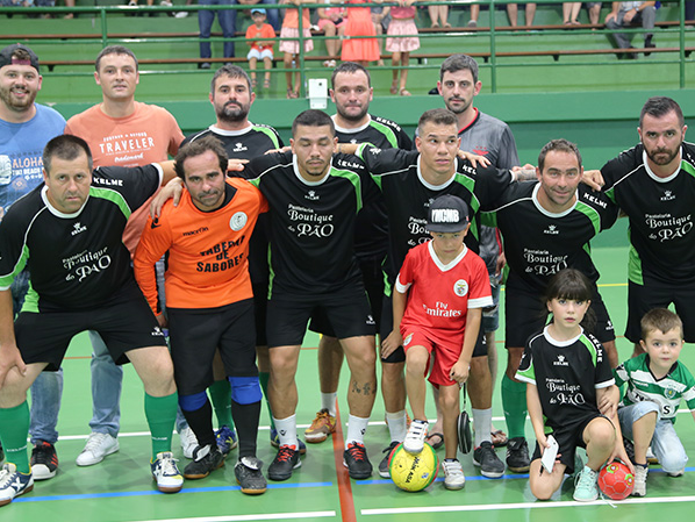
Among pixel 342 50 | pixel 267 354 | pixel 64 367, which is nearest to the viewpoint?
pixel 267 354

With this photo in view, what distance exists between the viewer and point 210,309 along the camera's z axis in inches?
205

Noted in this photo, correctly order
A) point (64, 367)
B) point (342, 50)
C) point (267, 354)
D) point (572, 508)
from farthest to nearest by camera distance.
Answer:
point (342, 50), point (64, 367), point (267, 354), point (572, 508)

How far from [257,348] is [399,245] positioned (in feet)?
3.95

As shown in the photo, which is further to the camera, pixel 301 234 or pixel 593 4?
pixel 593 4

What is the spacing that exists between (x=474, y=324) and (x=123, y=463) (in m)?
2.49

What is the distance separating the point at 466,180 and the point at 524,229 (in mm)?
478

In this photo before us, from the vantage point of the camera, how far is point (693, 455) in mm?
5435

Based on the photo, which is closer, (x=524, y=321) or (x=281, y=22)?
(x=524, y=321)

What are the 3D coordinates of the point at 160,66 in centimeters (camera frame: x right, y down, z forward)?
(-346, -361, 1570)

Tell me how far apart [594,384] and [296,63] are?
10.9m

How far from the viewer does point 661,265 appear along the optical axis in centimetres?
548

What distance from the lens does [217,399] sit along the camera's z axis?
5.77 meters

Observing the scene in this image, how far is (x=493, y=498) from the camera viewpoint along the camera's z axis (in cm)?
488

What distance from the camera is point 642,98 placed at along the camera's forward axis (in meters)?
12.9

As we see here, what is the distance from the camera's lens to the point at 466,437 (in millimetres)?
5298

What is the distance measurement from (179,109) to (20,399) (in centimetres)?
848

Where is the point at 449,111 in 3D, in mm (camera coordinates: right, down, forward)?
(646, -952, 5298)

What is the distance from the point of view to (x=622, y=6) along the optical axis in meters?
14.8

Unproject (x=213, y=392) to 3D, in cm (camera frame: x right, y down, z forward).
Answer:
(-91, 89, 576)

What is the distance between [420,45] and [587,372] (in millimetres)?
10981

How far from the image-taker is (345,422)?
246 inches

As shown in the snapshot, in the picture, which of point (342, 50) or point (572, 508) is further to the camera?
point (342, 50)
